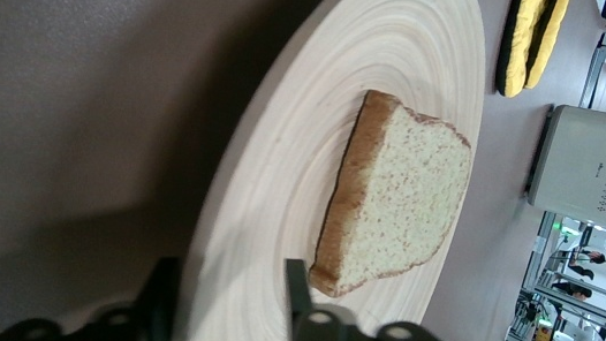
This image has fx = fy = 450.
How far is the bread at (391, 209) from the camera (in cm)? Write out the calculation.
Real size ≈ 10.9 cm
Edges: (368, 281), (424, 114)
Apparent size = √((424 − 368)² + (281 − 114)²) = 176 px
Distance = focal length × real size / apparent size = 450 × 10.9 / 176 = 27.9 cm
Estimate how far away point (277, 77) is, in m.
0.15
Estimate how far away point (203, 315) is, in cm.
14.2
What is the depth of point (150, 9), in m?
0.15
